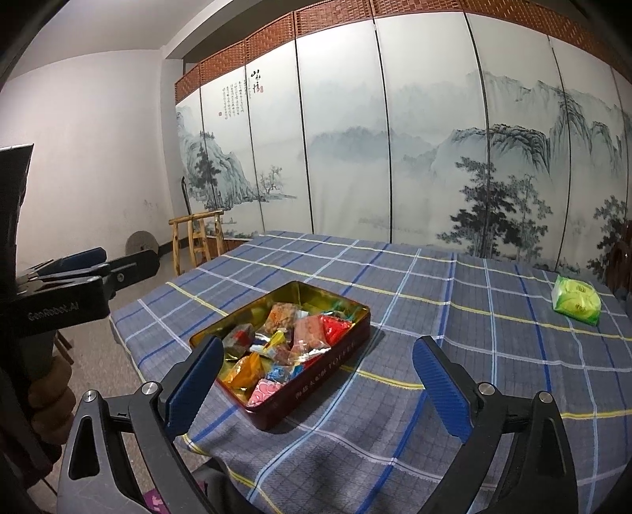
the point at 339,222 distance to camera ... 55.5 inches
line length the point at 355,162 to the point at 344,243 ... 25.5 inches
measured depth of the point at 330,355 ... 11.7 inches
